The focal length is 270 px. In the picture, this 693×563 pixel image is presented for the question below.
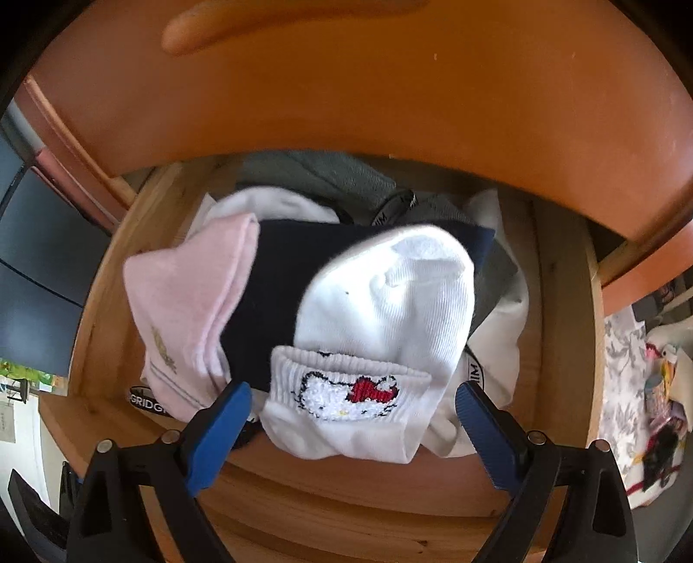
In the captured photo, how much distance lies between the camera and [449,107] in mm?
64

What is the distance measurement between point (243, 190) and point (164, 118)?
67mm

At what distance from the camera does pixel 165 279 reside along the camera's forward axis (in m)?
0.089

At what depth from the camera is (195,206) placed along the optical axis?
0.718 ft

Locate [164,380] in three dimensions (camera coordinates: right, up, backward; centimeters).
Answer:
(-10.3, -4.2, -11.7)

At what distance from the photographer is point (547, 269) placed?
0.173 meters

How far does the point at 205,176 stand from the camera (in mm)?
218

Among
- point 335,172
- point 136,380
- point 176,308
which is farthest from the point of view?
point 136,380

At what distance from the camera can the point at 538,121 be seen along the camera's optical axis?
0.053 meters

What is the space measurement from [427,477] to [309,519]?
8.1 cm

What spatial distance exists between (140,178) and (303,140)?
0.595ft

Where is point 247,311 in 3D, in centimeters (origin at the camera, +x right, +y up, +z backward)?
(-4.0, -0.3, -9.8)

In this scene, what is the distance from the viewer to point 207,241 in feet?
0.290

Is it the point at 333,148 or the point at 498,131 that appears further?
the point at 333,148

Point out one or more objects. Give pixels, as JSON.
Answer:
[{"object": "drawer", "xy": [108, 312]}, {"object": "white sock", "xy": [381, 312]}]

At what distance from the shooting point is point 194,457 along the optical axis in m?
0.057

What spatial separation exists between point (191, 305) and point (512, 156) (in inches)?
5.10
